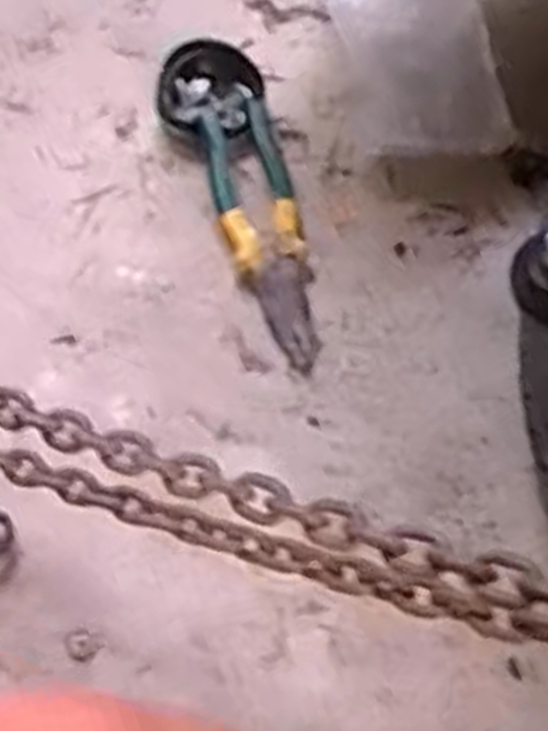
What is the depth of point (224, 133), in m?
0.748
